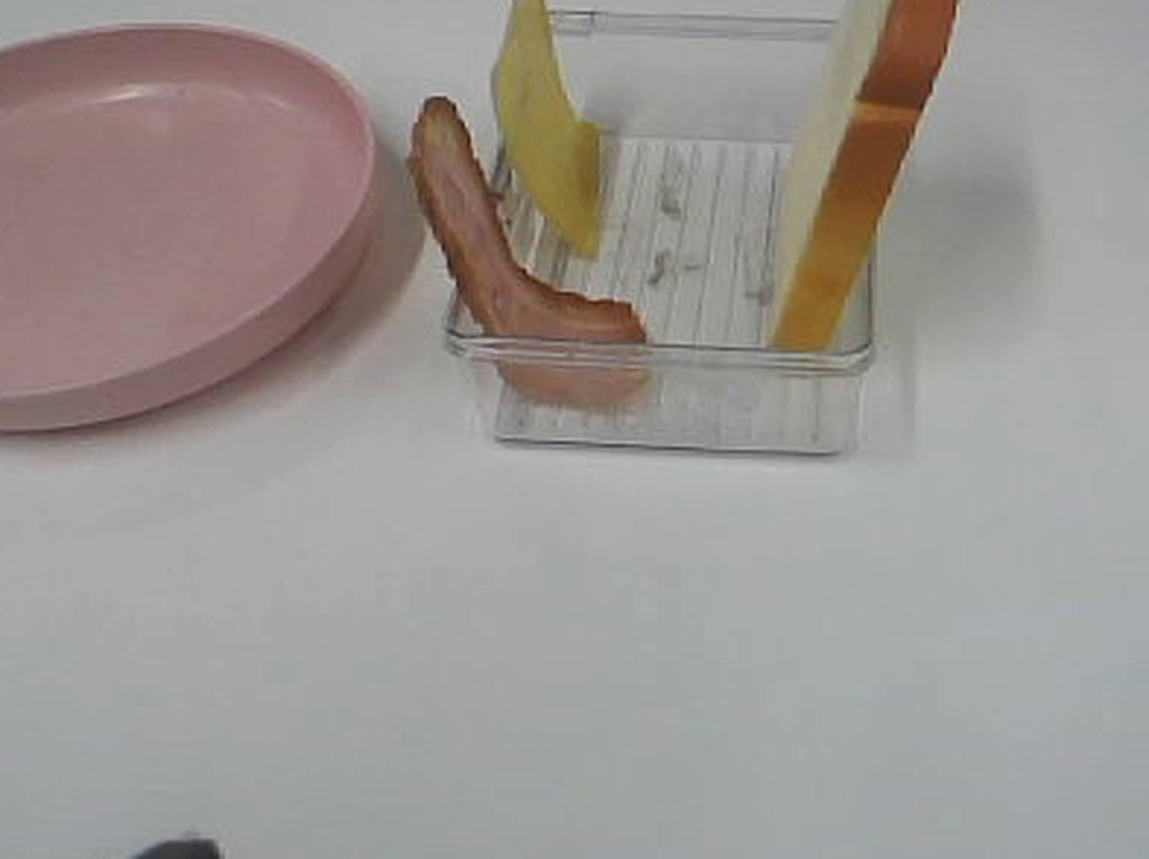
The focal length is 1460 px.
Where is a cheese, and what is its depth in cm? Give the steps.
Location: (542, 109)
Endpoints: (509, 12), (591, 258)
Apparent size = sqrt((591 - 509)^2 + (258 - 12)^2) = 259 px
Real size ≈ 8.9 cm
Distance from the camera = focal length * real size / apparent size = 1460 * 8.9 / 259 = 50.2 cm
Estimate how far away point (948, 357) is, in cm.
51.0
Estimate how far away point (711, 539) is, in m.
0.457
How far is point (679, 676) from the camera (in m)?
0.423
